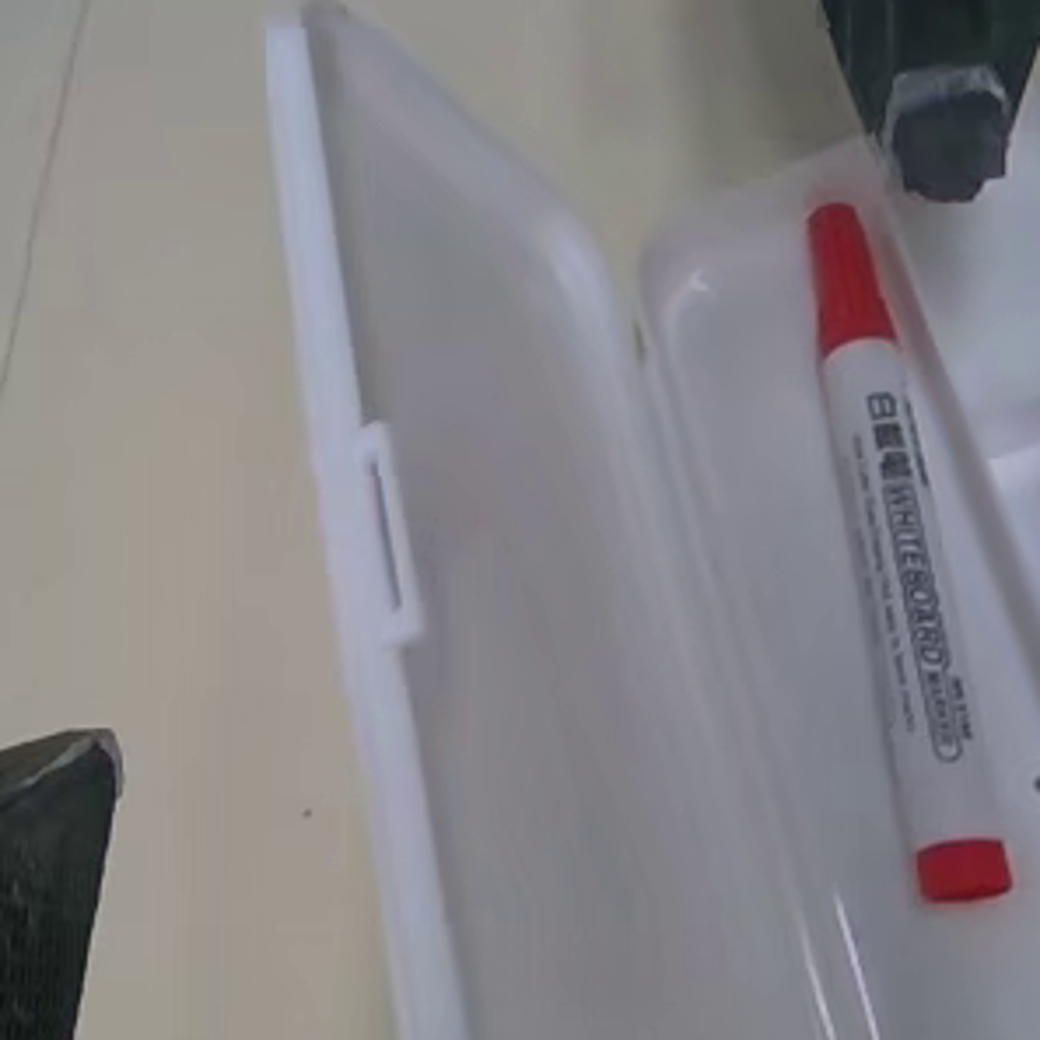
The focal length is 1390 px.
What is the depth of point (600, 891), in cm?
18.3
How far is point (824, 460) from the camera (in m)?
0.251
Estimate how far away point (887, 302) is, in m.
0.258
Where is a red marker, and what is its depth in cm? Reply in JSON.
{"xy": [950, 810], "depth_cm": 22.0}
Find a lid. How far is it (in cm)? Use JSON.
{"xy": [484, 541], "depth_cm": 18.6}
